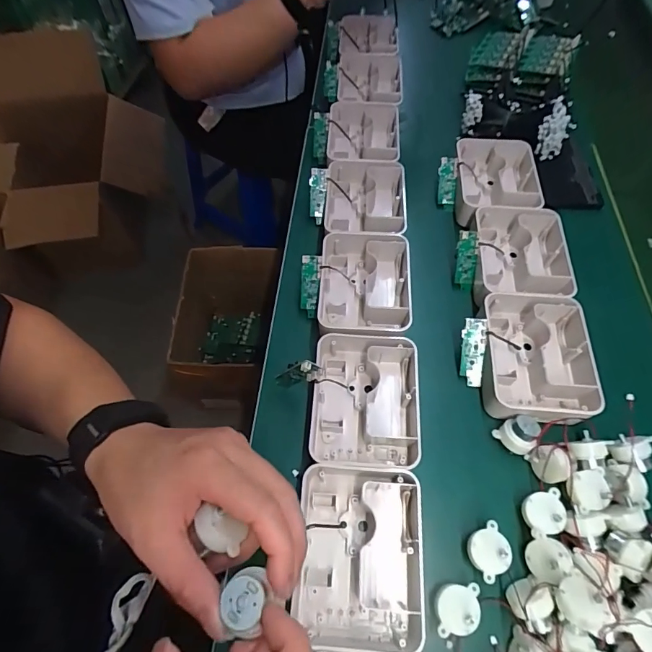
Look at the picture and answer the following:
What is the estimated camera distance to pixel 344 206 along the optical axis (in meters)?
0.540

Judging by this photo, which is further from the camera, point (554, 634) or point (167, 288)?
point (167, 288)

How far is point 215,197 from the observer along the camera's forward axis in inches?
52.66

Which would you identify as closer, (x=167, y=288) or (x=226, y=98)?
(x=226, y=98)

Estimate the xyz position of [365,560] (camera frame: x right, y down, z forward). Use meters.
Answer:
(0.033, 0.198, 0.341)

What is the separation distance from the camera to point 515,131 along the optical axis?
571mm

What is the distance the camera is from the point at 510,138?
562 mm

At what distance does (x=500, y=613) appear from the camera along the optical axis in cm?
32.8

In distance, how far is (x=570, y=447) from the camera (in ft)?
1.224

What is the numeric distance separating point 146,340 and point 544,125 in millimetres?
1146

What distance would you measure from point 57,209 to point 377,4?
90.0 cm

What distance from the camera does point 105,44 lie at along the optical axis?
4.641 feet

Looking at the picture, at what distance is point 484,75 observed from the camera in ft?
2.068

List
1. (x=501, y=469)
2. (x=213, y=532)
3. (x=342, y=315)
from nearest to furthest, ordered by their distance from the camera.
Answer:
(x=213, y=532), (x=501, y=469), (x=342, y=315)

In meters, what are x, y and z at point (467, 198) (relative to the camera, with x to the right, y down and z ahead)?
(0.178, -0.160, 0.510)

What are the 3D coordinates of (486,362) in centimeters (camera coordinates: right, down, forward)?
(16.2, 3.7, 40.9)

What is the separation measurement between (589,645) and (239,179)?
1.267m

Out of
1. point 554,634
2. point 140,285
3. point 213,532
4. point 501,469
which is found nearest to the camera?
point 213,532

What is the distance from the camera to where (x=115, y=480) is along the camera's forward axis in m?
0.237

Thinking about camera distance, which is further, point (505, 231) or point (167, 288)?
point (167, 288)

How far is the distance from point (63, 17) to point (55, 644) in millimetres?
1597

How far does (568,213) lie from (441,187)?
169mm

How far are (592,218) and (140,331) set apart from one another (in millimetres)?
1171
